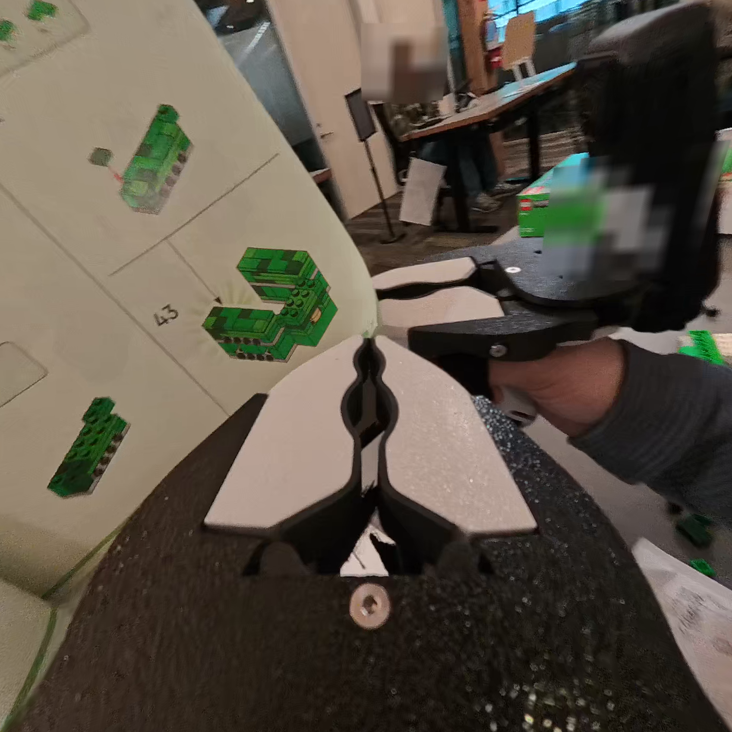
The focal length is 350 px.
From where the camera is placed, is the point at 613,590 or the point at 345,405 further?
the point at 345,405

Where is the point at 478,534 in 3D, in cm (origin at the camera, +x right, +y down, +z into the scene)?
(2.0, 3.0, 6.3)

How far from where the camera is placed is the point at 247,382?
158mm

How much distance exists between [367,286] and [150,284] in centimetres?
9.2

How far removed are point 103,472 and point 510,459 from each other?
0.530 feet

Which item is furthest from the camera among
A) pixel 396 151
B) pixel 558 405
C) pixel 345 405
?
pixel 396 151

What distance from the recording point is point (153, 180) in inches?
5.42

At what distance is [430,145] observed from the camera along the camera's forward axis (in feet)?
8.758

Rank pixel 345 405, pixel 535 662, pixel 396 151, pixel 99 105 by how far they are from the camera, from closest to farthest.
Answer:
1. pixel 535 662
2. pixel 345 405
3. pixel 99 105
4. pixel 396 151

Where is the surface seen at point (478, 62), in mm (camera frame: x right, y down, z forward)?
(966, -2617, 2986)

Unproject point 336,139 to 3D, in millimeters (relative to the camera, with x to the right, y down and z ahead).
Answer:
(-332, -2503, 3827)

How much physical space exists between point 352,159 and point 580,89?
449.9cm

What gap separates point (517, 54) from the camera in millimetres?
2156

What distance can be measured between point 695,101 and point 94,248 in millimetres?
217

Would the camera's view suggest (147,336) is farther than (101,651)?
Yes

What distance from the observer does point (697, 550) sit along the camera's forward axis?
223mm

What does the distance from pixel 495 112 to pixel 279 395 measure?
2.597 meters

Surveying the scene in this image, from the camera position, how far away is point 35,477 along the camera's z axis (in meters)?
0.137

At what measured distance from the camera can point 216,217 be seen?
145 mm

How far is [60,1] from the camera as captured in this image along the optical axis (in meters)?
0.123

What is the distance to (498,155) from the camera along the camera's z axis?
3385 mm

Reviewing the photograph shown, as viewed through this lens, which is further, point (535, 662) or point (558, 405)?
point (558, 405)

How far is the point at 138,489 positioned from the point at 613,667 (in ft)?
0.570
